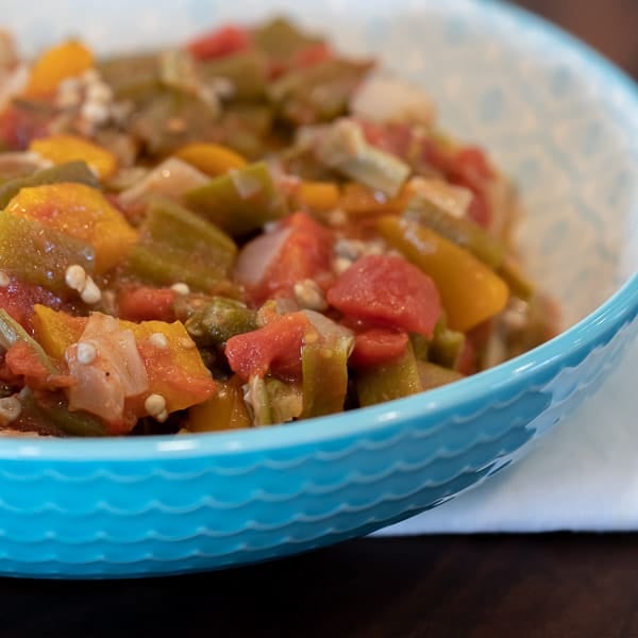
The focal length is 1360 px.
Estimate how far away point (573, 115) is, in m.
0.362
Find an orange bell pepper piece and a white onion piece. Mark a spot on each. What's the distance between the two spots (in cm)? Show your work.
Orange bell pepper piece: pixel (158, 362), depth: about 24.7 cm
White onion piece: pixel (105, 369), depth: about 23.9 cm
Difference across the image: about 0.9 cm
Depth difference = 24.7 - 23.9 = 0.8 cm
Total distance = sqrt(difference across the image^2 + depth difference^2) = sqrt(0.9^2 + 0.8^2) = 1.2 cm
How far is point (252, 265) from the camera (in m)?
0.286
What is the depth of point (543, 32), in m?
0.380
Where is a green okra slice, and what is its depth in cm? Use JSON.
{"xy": [239, 200], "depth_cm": 28.9}
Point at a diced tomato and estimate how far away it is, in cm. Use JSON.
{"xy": [388, 295], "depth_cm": 26.7}
